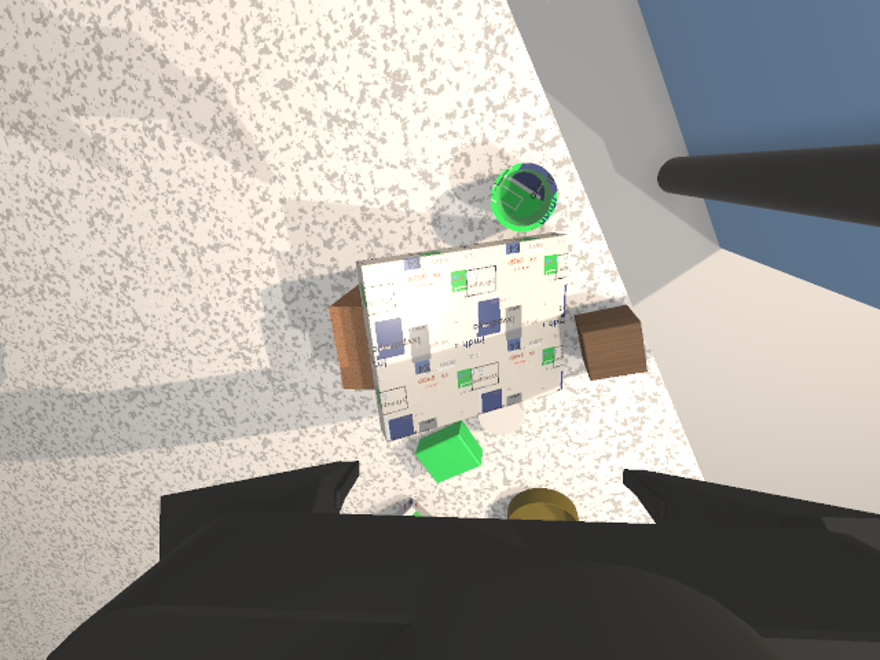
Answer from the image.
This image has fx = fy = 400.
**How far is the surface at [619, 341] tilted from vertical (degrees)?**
90

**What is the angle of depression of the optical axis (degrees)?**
66

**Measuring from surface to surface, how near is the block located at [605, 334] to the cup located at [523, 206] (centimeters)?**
10.1

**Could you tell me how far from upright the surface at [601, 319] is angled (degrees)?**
0

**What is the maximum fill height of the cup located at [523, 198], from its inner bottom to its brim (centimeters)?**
4.0

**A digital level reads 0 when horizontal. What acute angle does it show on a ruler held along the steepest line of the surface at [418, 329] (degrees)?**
32

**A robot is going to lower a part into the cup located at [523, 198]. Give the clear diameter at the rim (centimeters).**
4.4

